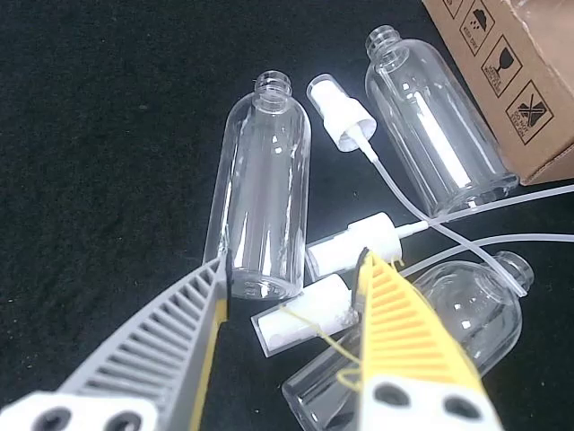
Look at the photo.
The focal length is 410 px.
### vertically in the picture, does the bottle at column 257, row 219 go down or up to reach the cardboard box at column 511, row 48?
up

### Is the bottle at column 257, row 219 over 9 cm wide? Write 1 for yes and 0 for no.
0

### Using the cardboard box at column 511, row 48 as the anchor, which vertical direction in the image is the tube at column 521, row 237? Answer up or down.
down

